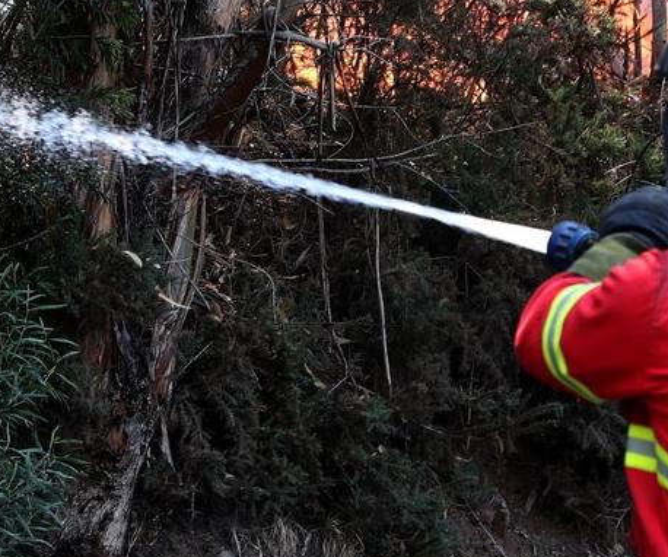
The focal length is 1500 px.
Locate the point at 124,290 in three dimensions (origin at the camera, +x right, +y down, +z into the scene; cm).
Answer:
(-72, 4, 515)

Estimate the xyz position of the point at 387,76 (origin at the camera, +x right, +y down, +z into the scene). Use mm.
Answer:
(252, -960, 7107)

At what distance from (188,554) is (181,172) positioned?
143 centimetres

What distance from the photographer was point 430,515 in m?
6.34

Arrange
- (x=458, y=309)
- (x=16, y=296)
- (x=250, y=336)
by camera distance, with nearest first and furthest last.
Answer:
(x=16, y=296), (x=250, y=336), (x=458, y=309)

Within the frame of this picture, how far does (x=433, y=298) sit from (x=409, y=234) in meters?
0.37

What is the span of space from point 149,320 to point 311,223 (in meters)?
1.57

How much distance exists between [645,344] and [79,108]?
2865mm

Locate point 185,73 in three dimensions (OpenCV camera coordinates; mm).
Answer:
(-547, -757, 5495)

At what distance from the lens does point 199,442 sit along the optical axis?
18.6 feet

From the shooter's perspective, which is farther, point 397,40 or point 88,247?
point 397,40

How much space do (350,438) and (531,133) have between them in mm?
2101

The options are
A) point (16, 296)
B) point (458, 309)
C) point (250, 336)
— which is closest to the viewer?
point (16, 296)

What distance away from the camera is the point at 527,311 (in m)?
2.93

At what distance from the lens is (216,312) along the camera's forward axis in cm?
576

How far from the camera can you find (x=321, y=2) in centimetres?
688

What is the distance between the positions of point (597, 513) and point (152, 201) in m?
3.17

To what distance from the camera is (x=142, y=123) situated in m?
5.36

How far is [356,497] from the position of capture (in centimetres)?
611

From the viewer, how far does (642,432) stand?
2.85m

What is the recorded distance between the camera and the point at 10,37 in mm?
5057

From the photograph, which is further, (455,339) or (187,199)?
(455,339)

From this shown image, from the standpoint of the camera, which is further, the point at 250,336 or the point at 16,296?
the point at 250,336
